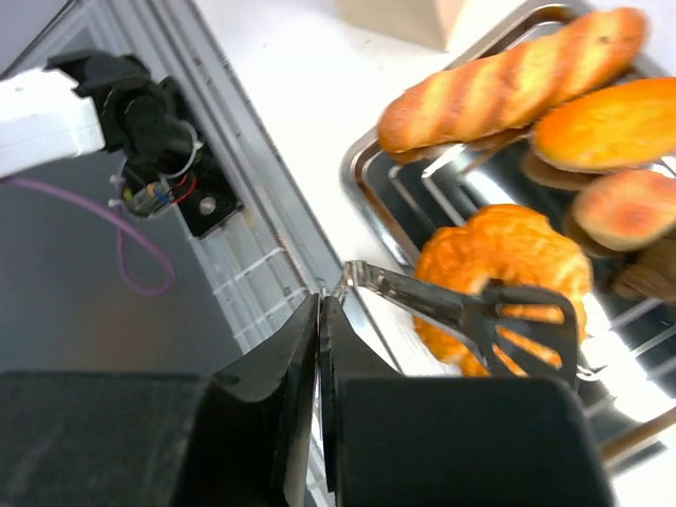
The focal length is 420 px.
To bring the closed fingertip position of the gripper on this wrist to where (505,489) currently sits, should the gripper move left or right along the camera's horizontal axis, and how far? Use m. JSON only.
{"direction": "right", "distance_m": 0.018}

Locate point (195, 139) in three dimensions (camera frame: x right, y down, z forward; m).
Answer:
(-0.158, -0.133, 0.456)

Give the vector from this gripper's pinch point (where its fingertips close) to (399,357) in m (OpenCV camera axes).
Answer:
(0.063, 0.073, 0.229)

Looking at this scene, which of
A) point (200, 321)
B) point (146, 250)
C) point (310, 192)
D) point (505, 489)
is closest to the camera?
point (505, 489)

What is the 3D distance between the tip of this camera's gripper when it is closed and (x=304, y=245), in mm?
283

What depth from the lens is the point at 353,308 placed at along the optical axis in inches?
15.80

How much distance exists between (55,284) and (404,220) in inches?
18.00

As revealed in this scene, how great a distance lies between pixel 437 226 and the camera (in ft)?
1.237

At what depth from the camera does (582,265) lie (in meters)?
0.309

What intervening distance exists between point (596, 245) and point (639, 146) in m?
0.077

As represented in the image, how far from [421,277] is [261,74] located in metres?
0.296

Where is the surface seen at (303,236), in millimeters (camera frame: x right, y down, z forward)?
(-36, -25, 430)

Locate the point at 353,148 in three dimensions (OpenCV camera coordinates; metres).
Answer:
(0.015, -0.109, 0.407)

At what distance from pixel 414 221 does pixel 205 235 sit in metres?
0.231

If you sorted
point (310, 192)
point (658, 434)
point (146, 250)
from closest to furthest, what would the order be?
point (658, 434)
point (310, 192)
point (146, 250)

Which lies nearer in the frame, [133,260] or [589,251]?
[589,251]

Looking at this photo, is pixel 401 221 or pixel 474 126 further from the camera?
pixel 401 221

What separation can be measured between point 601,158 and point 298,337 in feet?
0.981

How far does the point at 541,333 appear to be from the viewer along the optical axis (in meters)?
0.221

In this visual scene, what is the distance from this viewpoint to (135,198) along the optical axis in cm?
49.3

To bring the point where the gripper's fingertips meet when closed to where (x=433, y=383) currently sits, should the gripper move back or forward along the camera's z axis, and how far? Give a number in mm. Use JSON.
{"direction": "back", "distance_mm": 115}

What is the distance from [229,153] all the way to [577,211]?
0.355 metres

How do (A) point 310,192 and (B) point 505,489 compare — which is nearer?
(B) point 505,489

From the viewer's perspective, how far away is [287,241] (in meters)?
0.437

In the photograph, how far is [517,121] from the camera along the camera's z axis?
1.120 feet

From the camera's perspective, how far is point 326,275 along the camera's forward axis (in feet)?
1.369

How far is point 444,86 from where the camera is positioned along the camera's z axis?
0.346 meters
